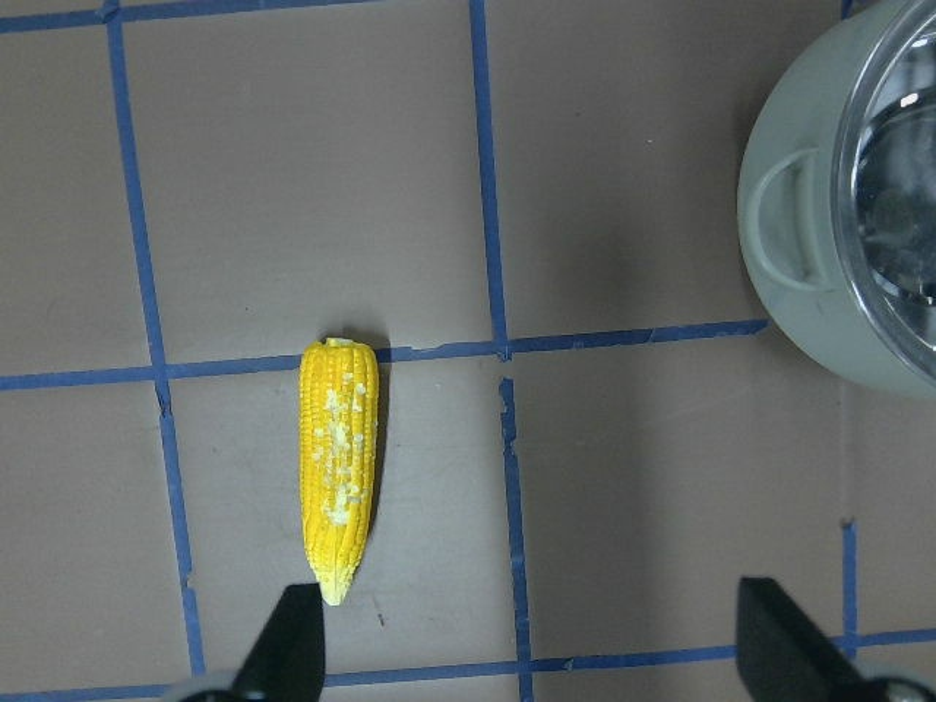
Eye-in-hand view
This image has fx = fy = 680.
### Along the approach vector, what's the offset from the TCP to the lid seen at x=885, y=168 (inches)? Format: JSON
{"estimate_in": 10.8}

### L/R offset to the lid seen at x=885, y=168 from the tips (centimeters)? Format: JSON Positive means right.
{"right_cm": 23.8}

